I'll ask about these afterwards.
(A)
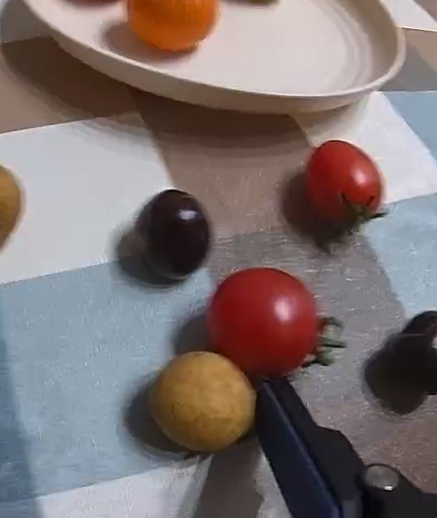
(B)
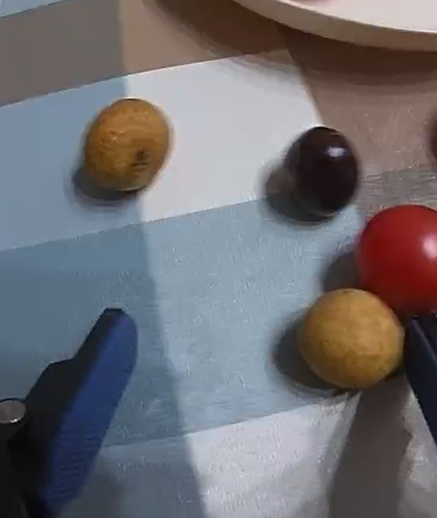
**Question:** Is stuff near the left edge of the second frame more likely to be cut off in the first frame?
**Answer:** yes

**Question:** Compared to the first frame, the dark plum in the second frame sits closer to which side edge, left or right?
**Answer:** right

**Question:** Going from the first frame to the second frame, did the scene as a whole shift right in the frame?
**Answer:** yes

